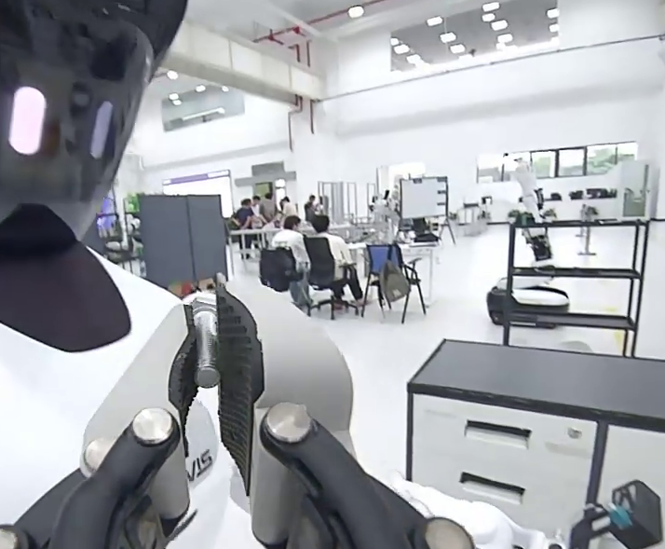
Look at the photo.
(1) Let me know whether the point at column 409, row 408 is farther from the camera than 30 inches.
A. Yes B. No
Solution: A
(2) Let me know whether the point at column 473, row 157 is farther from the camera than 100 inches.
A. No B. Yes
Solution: B
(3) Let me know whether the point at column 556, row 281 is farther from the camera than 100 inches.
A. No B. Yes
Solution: B
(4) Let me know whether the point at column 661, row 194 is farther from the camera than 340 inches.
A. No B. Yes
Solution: A
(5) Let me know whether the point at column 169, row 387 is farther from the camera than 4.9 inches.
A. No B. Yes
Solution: A
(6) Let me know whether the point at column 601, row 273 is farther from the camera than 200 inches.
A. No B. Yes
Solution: A
